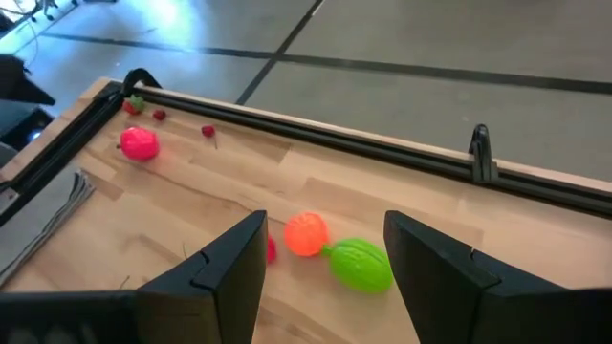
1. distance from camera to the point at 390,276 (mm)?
Measured from the camera, the point at 390,276 is 309 mm away.
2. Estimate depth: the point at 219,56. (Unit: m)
Looking through the camera, the point at 219,56 is about 2.471 m away.
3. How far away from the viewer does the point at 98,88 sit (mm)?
The point at 98,88 has a depth from the camera of 771 mm.
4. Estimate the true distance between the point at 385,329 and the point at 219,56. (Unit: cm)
Going straight from the point at 385,329 to the point at 219,56 covers 253.0 cm.
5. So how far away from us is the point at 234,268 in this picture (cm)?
Measured from the camera, the point at 234,268 is 6.7 cm away.
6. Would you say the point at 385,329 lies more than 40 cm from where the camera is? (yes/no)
no
